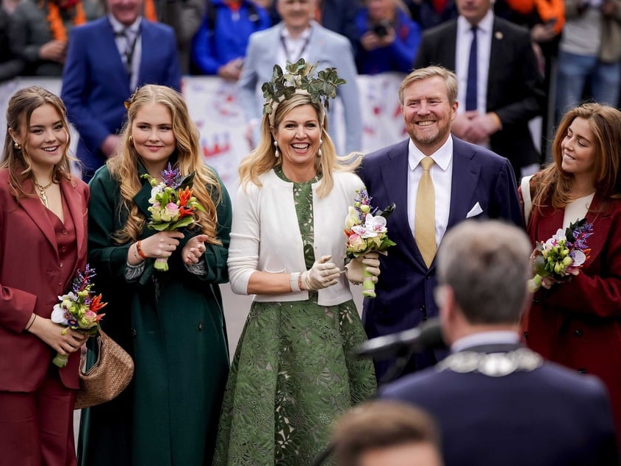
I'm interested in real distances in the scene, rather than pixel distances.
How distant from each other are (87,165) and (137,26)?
1687mm

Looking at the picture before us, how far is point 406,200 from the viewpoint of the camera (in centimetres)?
1103

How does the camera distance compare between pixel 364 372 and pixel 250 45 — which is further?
pixel 250 45

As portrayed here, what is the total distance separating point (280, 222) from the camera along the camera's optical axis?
35.9ft

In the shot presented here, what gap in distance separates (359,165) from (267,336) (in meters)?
1.16

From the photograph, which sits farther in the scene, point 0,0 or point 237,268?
point 0,0

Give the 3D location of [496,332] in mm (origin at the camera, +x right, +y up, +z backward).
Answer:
(505, -270, -5830)

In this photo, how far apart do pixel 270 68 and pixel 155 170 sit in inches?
313

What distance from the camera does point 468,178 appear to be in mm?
11057

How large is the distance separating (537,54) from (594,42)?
93cm

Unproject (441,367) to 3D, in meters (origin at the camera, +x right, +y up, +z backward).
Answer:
(0.36, -0.37, -5.88)

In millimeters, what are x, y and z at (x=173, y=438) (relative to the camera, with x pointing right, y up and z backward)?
(-706, -1055, -11021)

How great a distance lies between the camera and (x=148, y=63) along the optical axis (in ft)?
59.7

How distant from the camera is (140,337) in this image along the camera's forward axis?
10958mm

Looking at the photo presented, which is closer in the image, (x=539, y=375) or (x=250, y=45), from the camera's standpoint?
(x=539, y=375)

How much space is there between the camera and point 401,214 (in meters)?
10.9

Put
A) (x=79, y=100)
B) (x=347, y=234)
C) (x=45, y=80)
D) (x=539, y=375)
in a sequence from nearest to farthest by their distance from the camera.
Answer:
(x=539, y=375), (x=347, y=234), (x=79, y=100), (x=45, y=80)

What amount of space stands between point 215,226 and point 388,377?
443cm

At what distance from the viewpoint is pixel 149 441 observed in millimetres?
10958

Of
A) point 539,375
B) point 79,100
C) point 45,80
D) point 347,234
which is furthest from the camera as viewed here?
point 45,80

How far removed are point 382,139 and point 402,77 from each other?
0.72 metres

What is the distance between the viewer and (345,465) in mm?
5102

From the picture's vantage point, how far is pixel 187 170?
36.5 feet
